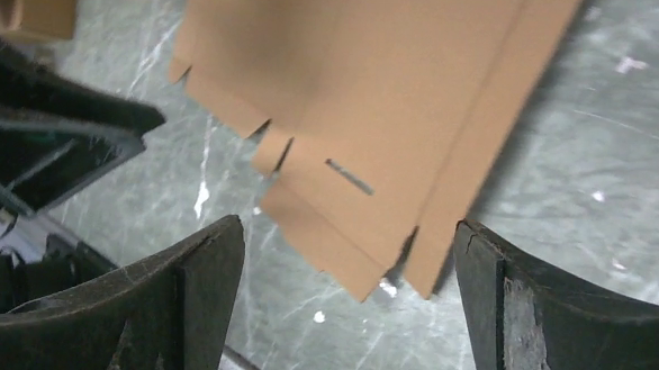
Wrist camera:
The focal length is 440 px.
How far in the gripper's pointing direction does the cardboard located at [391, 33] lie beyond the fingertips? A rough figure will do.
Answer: About 18 centimetres.
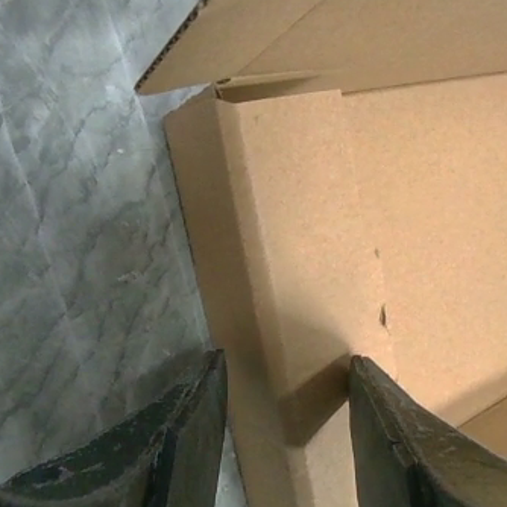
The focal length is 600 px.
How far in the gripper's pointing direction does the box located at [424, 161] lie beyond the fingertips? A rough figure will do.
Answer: About 8 centimetres.
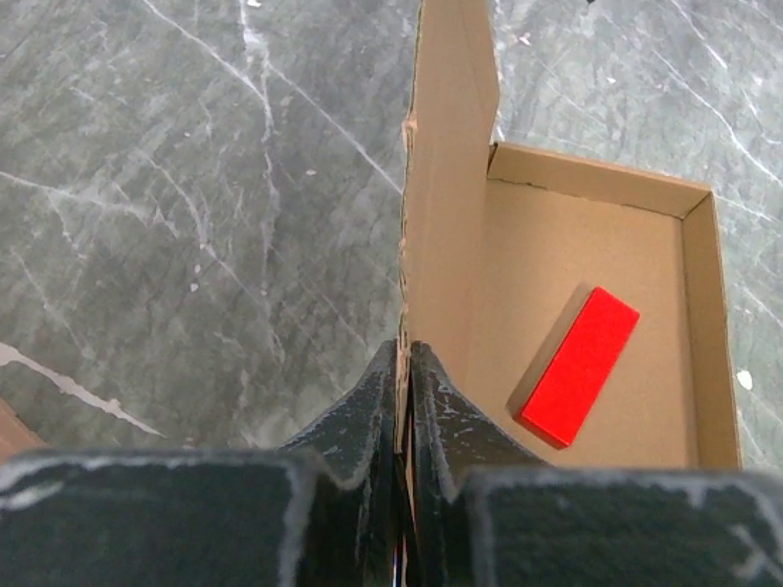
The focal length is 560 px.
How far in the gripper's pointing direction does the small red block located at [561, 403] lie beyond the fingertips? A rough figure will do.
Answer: About 5 centimetres.
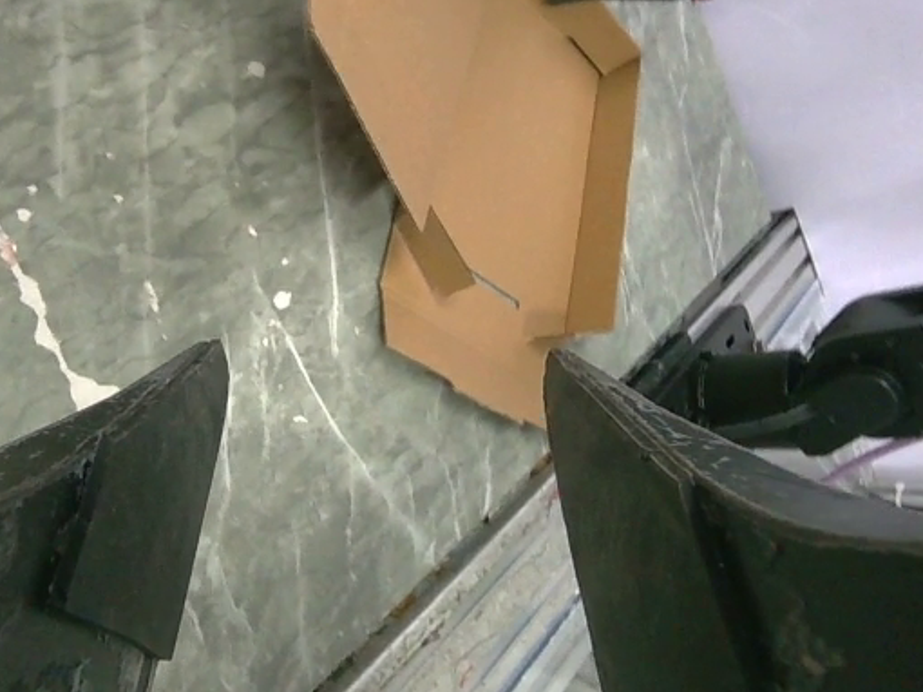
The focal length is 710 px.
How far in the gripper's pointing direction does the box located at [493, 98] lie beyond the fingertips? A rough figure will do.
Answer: About 24 centimetres.
